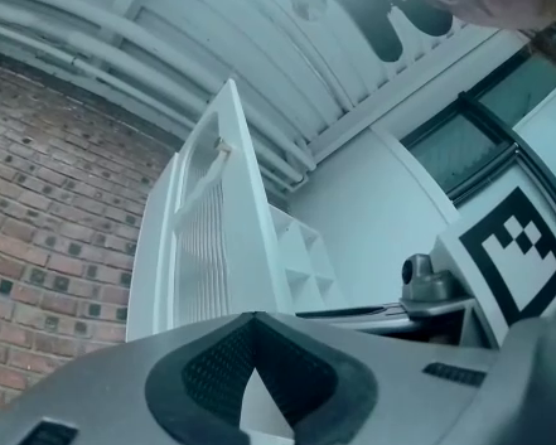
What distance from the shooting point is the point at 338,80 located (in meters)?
1.362

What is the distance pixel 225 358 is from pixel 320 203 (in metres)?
1.689

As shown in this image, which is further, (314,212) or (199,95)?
(314,212)

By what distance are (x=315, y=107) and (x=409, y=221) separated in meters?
1.198

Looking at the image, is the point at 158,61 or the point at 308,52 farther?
the point at 308,52

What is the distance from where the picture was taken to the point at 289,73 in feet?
4.129

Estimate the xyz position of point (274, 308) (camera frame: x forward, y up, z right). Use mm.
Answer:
(138, -65, -2)

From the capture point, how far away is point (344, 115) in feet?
5.409

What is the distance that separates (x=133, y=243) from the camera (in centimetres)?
57.2

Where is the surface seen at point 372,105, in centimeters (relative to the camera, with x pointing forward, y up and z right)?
(150.0, 104.2, 87.8)

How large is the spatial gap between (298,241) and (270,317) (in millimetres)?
894

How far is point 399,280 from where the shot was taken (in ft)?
3.706

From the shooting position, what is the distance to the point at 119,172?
64.1 cm

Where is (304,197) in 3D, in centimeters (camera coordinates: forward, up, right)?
(184.2, 24.4, 25.9)

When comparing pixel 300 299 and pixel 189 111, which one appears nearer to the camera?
pixel 300 299

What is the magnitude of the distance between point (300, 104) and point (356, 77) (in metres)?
0.545

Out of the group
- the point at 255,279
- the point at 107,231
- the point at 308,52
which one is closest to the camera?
the point at 255,279

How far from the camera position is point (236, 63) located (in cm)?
110.0

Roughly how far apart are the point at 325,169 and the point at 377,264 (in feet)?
3.186

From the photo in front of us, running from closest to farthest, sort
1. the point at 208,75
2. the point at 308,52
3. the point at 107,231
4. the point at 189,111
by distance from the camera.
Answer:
the point at 107,231 < the point at 208,75 < the point at 189,111 < the point at 308,52

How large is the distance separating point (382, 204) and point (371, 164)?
37.4 centimetres

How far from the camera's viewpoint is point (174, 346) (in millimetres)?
63

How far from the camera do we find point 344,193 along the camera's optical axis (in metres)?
1.579
